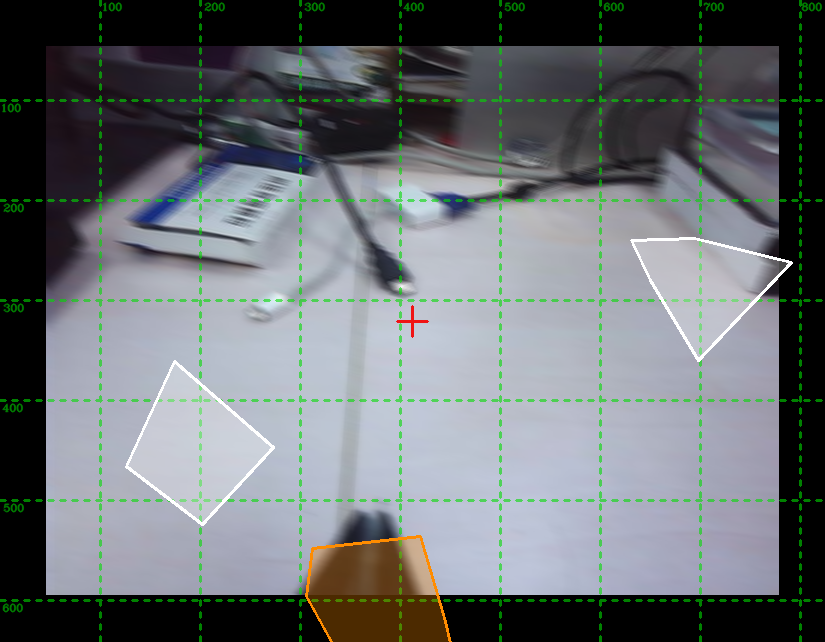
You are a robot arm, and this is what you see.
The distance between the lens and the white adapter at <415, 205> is 19 inches.
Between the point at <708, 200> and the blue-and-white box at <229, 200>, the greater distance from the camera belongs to the point at <708, 200>.
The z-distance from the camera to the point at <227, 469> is 10 inches.
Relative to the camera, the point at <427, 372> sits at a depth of 12 inches.
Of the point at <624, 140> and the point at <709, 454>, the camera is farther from the point at <624, 140>.
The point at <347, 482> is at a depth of 10 inches.
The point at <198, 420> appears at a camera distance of 11 inches.
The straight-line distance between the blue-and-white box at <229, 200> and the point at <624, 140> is 17 inches.
